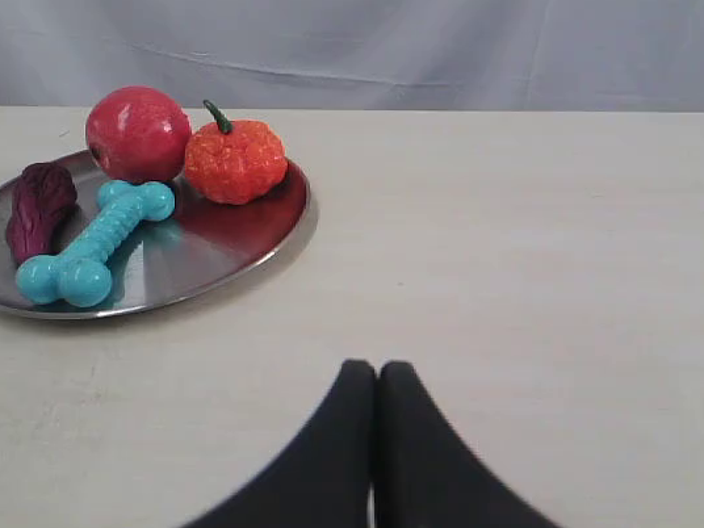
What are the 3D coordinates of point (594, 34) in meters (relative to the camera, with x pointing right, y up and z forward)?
(0.359, 0.340, 0.951)

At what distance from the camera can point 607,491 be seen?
30.2cm

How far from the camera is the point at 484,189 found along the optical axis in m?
0.53

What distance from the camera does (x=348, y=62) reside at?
1040 mm

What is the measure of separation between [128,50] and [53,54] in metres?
0.12

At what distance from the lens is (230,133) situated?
1.695ft

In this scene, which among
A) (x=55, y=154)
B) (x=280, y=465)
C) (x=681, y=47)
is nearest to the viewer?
(x=280, y=465)

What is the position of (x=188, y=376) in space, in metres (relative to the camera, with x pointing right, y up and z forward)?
(-0.093, -0.064, 0.373)

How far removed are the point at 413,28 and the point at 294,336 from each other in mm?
735

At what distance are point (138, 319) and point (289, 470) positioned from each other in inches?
14.21

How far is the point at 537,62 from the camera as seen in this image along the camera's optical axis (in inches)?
38.88

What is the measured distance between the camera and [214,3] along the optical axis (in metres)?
1.00

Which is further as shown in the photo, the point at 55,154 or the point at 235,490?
the point at 55,154

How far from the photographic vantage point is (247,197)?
0.52 meters

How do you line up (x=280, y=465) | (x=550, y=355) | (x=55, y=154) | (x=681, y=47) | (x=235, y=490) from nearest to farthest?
1. (x=280, y=465)
2. (x=235, y=490)
3. (x=550, y=355)
4. (x=55, y=154)
5. (x=681, y=47)

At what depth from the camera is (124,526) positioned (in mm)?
299

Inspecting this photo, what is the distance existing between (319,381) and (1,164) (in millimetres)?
417

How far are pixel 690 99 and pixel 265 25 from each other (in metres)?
0.67

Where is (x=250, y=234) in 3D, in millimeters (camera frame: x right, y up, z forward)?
(-75, 22, 481)

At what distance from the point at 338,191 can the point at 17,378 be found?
0.27 meters

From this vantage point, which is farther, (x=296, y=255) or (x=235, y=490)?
(x=296, y=255)

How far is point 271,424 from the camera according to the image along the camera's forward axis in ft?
1.12

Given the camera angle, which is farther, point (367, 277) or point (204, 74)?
point (204, 74)
